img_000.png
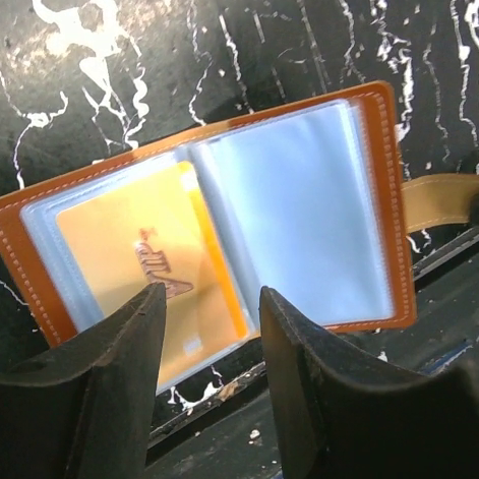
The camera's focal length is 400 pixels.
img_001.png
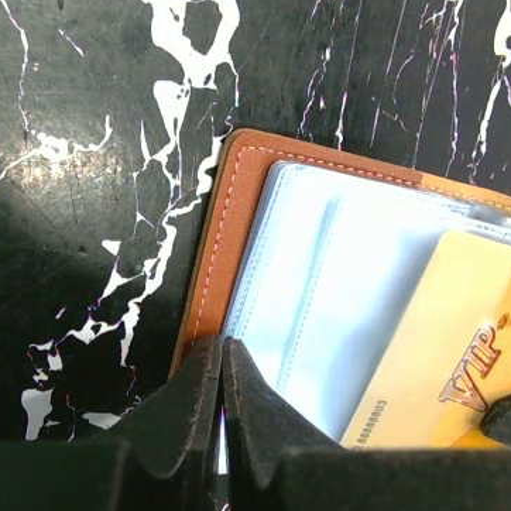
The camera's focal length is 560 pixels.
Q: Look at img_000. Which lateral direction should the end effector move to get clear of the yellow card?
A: Right
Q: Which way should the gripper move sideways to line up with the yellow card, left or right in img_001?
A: Right
